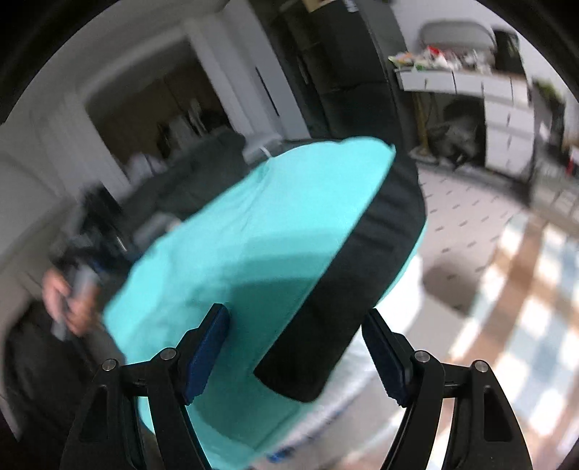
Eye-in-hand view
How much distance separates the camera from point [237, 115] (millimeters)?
2316
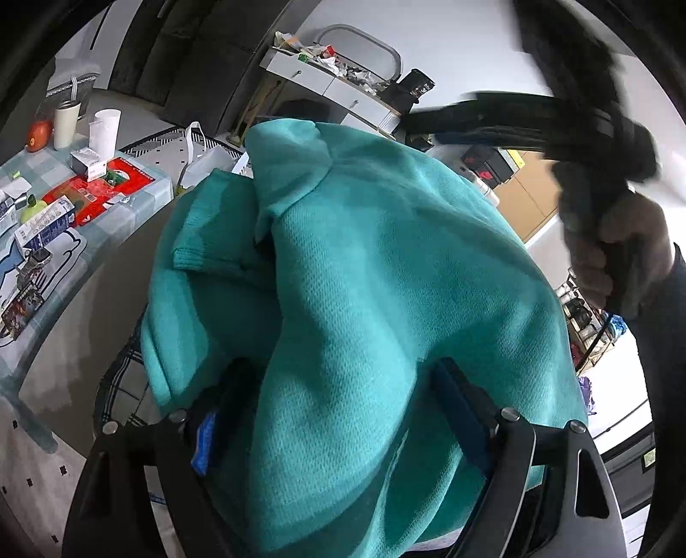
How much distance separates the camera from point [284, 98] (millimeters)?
1417
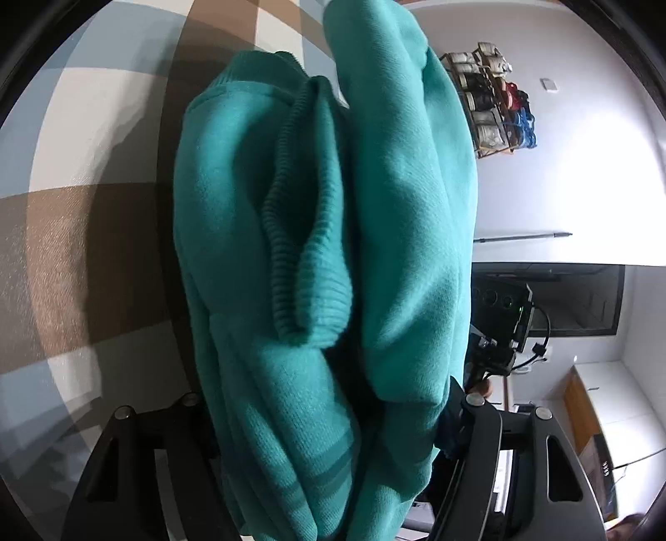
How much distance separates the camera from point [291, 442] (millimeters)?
60
